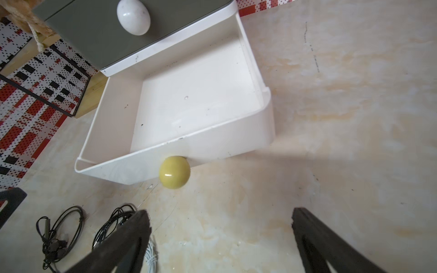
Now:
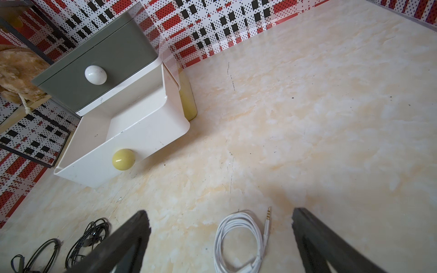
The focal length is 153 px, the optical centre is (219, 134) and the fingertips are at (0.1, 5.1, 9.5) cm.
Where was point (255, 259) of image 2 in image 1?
out of view
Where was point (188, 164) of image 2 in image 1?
[244, 170]
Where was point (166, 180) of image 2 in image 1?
[212, 184]
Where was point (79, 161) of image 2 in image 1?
[110, 163]
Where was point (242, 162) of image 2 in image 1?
[337, 199]
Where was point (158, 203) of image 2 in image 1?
[202, 214]
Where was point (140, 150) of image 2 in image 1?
[197, 158]
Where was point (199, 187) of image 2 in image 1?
[262, 213]
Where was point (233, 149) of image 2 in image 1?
[320, 172]
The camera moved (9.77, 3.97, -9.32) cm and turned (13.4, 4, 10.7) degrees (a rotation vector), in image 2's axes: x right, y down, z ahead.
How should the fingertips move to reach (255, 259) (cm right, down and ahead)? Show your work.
In image 1: out of view, so can't triangulate
Depth by eye ≈ 17.7 cm
Right of the camera ≈ 4.1 cm
Down from the camera ≈ 13.5 cm
Offset = (right, down, depth) − fingertips = (4.1, 13.5, 17.7) − (0.1, 5.1, 9.5) = (4.0, 8.4, 8.2) cm
Between the fingers? no
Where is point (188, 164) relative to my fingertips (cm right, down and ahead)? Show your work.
In image 1: (244, 170)
Lens distortion: small
With the camera's turn undone = (244, 170) rotated by (-13.4, -4, -10.7) degrees = (245, 205)
Parallax in x = 245 − 188 = 57 px
Pixels from centre = 245 − 219 = 26 px
Depth = (focal length × move right − pixels from centre × move ahead) / parallax = (153 × 9.77 − 26 × (-9.32)) / 57 = (1494.81 − (-242.32)) / 57 = 1737.13 / 57 = 30.5 cm
Right of the camera ≈ -6.2 cm
Down from the camera ≈ 5.5 cm
Offset = (right, down, depth) − fingertips = (-6.2, 5.5, 30.5) − (0.1, 5.1, 9.5) = (-6.3, 0.4, 21.0) cm
Between the fingers? no
